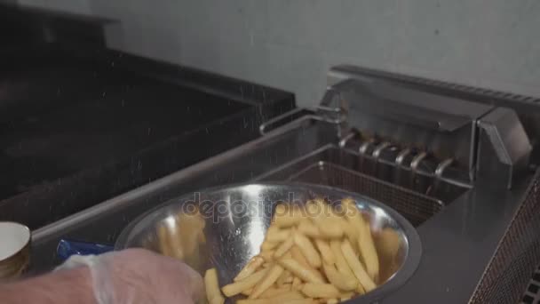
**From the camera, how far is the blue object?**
101.8 centimetres.

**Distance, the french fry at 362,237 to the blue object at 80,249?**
31.2 centimetres.

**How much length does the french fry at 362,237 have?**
9.4 centimetres.

